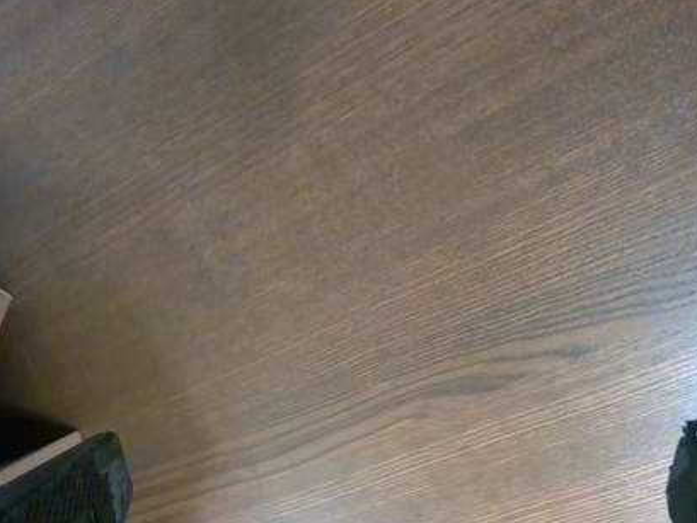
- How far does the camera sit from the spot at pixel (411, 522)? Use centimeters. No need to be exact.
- The range from the camera to the spot at pixel (411, 522) is 32 centimetres.
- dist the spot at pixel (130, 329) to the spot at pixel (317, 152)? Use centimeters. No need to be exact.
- The segment joining the spot at pixel (130, 329) and the spot at pixel (317, 152) has a length of 17 centimetres.
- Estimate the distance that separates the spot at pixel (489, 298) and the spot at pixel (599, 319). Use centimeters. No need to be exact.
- distance from the spot at pixel (489, 298) to the spot at pixel (599, 319) is roughly 6 centimetres
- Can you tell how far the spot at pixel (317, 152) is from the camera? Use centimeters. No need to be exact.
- The camera is separated from the spot at pixel (317, 152) by 31 centimetres.
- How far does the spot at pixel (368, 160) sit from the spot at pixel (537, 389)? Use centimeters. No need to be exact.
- In the real scene, the spot at pixel (537, 389) and the spot at pixel (368, 160) are separated by 15 centimetres, point to point.
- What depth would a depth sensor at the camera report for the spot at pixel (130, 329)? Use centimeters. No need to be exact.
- The scene depth at the spot at pixel (130, 329) is 37 centimetres.
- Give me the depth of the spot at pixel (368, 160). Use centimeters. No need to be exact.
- The camera sees the spot at pixel (368, 160) at a depth of 30 centimetres.
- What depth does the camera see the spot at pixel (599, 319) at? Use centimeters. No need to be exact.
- Measured from the camera, the spot at pixel (599, 319) is 28 centimetres away.
